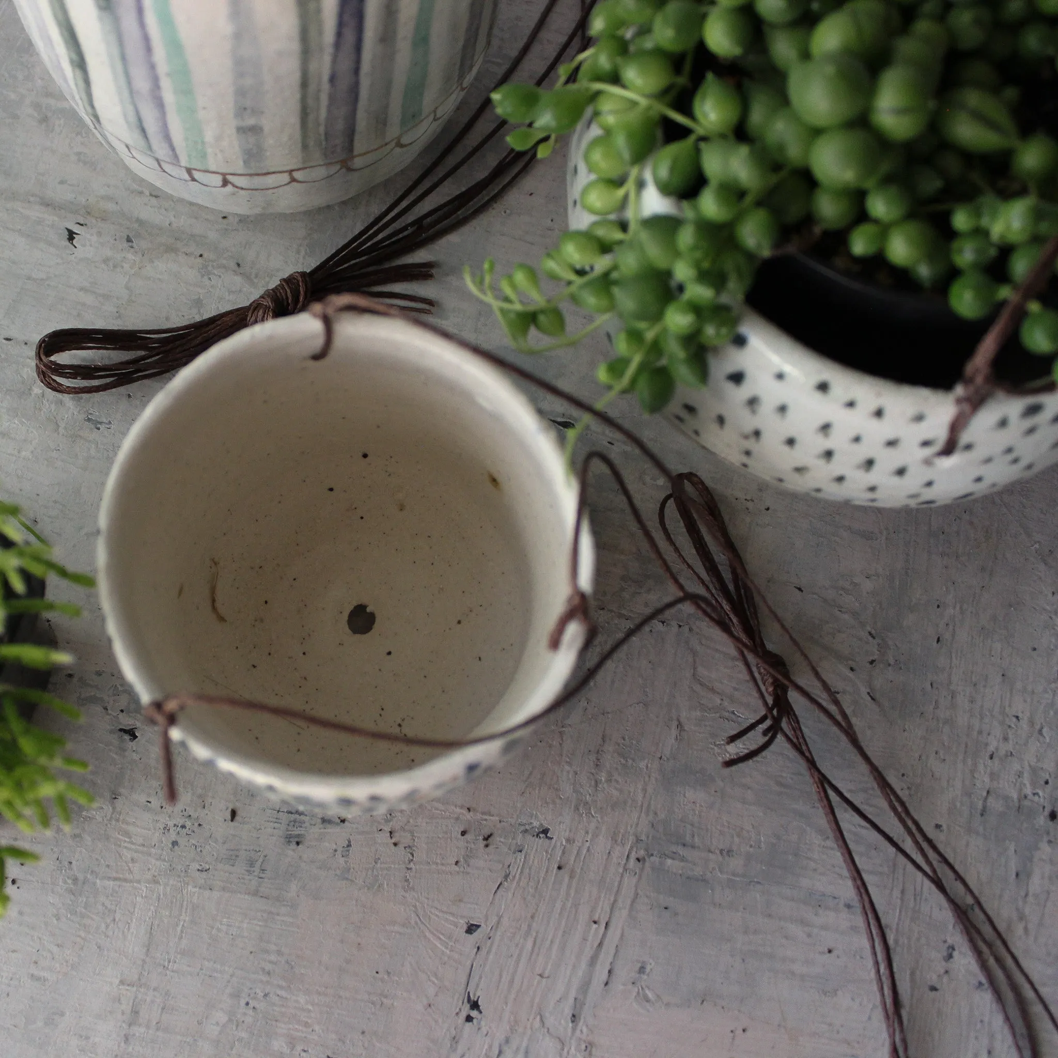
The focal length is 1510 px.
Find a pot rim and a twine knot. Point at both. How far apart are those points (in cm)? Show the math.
Pot rim: at (304, 346), depth ≈ 34.6 cm
Twine knot: at (280, 298), depth ≈ 39.7 cm
Offset in the image plane ≈ 2.3 cm
Depth offset = 39.7 − 34.6 = 5.1 cm
Straight-line distance = √(offset in the image plane² + depth offset²) = √(2.3² + 5.1²) = 5.6 cm
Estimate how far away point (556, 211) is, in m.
0.430
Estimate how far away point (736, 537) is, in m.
0.415
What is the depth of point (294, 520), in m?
0.412
